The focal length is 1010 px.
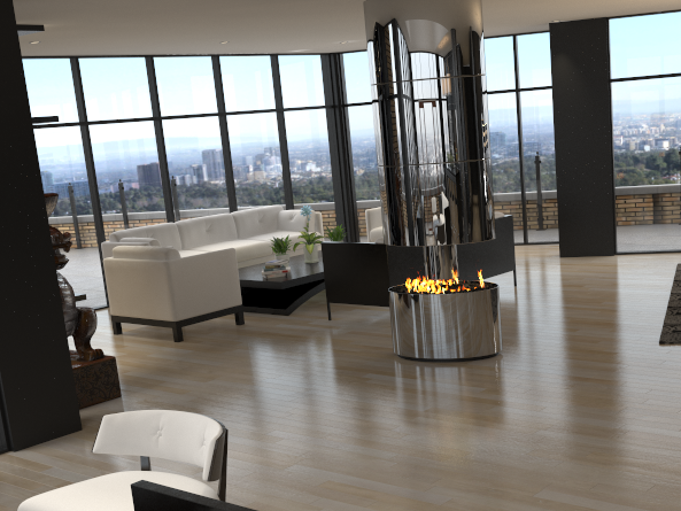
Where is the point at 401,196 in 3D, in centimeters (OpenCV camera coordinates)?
(45, -43, 755)

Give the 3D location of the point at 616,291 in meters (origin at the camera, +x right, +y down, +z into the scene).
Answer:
(2.70, 0.34, 9.79)

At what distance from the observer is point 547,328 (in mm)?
8410

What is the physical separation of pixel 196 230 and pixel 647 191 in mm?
5318

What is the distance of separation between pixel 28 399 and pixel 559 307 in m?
4.90

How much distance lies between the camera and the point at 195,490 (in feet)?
13.4

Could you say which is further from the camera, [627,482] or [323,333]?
[323,333]

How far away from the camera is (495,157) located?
1366 cm

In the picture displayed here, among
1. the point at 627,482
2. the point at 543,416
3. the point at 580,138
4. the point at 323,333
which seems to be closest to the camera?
the point at 627,482

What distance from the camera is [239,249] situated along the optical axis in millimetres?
11819

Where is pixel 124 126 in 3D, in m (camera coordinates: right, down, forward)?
(-2.43, -1.43, 11.84)

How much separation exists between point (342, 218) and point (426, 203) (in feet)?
23.1

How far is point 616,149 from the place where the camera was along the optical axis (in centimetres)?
1193

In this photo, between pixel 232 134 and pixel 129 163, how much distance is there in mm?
1602

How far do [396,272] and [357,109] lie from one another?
5572mm

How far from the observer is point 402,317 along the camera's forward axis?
25.4 ft

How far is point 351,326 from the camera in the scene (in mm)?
9281

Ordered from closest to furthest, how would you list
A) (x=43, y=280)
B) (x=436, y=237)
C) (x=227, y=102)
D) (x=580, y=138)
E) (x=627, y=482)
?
(x=627, y=482) < (x=43, y=280) < (x=436, y=237) < (x=580, y=138) < (x=227, y=102)

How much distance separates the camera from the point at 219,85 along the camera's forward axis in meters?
12.8

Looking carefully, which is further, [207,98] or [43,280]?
[207,98]

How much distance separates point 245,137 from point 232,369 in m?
5.65

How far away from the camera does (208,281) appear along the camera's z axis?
31.3 ft

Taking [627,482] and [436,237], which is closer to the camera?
[627,482]
